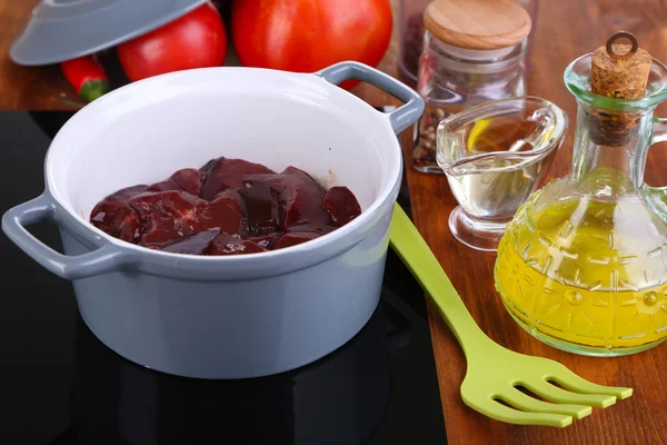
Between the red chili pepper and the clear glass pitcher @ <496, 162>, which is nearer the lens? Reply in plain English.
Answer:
The clear glass pitcher is closer.
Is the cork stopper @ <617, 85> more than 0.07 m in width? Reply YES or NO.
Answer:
NO
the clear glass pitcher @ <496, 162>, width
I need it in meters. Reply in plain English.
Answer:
My estimate is 0.07 m.
